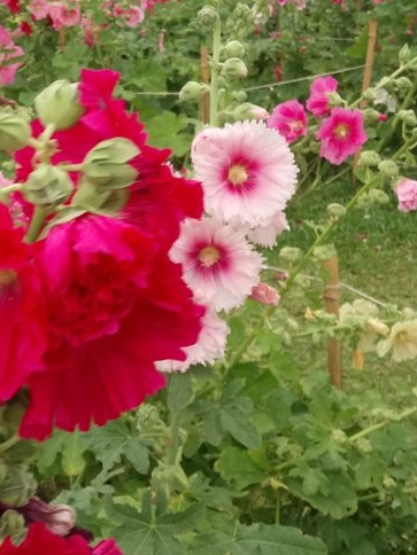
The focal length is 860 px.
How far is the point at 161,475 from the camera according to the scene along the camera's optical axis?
1.28m

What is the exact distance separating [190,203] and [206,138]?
0.48m

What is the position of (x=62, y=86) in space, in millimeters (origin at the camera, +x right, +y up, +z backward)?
(-111, 145, -640)

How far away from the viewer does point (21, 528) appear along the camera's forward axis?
2.13ft

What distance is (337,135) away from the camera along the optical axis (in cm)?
214

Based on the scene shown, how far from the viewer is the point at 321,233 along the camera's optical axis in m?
1.92

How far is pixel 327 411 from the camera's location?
211 centimetres

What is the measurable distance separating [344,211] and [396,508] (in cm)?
86

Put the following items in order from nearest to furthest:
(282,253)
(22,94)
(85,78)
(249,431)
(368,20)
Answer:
1. (85,78)
2. (249,431)
3. (282,253)
4. (22,94)
5. (368,20)

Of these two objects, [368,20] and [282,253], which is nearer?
[282,253]

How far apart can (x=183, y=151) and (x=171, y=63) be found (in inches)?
73.1

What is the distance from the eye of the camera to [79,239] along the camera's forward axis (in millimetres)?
551

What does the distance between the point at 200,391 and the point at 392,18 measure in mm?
4373

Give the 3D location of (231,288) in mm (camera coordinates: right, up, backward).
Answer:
(29, -14, -1103)

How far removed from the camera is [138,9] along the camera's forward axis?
5.19 meters

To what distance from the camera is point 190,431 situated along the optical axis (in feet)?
5.32

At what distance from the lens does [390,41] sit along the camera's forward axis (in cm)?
546

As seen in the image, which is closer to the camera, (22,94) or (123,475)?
(123,475)

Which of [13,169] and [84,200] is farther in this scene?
[13,169]

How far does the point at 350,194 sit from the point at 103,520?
12.3 feet

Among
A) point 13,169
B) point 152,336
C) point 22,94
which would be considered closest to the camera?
point 152,336

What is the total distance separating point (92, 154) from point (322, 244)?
1372 mm

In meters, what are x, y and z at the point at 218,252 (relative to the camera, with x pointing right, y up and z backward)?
(0.01, 0.03, -1.11)
